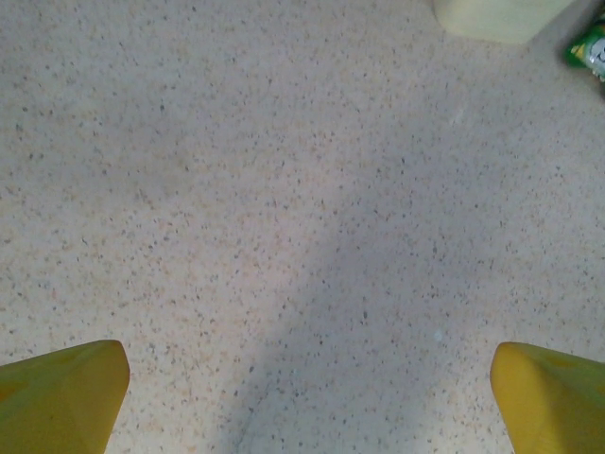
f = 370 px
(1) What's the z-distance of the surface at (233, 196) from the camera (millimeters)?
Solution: Its depth is about 291 millimeters.
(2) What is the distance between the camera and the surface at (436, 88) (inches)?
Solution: That's 14.2 inches.
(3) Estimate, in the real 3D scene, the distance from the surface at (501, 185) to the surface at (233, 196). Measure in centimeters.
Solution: Approximately 24.9 centimeters.
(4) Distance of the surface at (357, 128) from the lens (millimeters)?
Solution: Maybe 331 millimeters.
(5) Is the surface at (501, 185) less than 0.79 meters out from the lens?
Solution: yes
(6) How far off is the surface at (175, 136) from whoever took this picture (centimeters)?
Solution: 29.4 centimeters.
